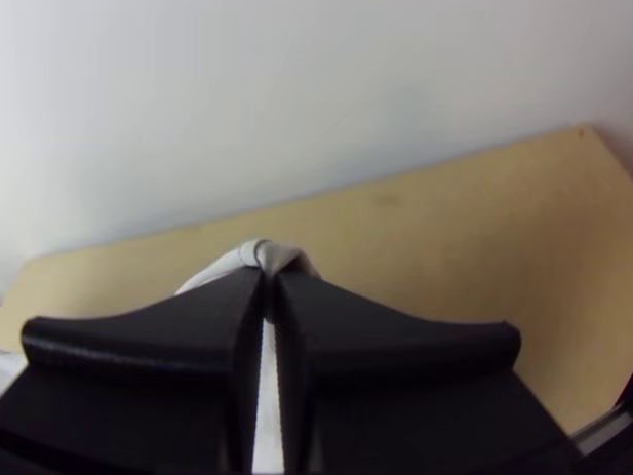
Quick one: depth of the point at <284, 262>? Answer in inches. Round it. Number only.
=> 4
How far into the scene is the point at <261, 278>, counting from the camera? Answer in inches. Round it. Number only.
=> 4
Which is further off, the point at <410, 75> or the point at <80, 145>?
=> point at <80, 145>
Please compute the straight-line distance between the point at <486, 226> and the point at <239, 172>. Answer in inches. Round it. Number only.
=> 13
Looking at this photo, is the point at <486, 226> or the point at <122, 307> farther from where the picture was taken?
=> point at <122, 307>
How far from the camera would you say the point at <239, 172> is? Answer in inches. Round it. Number only.
=> 20
The point at <122, 307> and the point at <261, 278>: distance? Answer in inches. Round it. Number only.
=> 19
